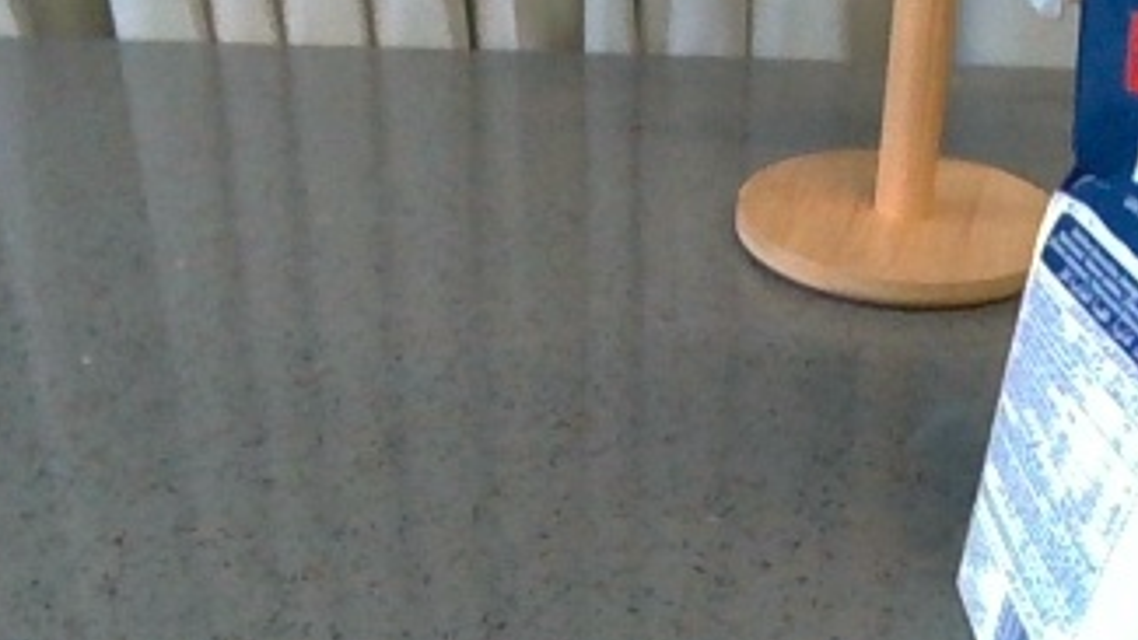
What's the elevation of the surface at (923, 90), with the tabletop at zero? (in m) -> 0.065m.
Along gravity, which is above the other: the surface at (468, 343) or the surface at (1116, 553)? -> The surface at (1116, 553).
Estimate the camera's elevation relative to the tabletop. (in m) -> 0.219m.
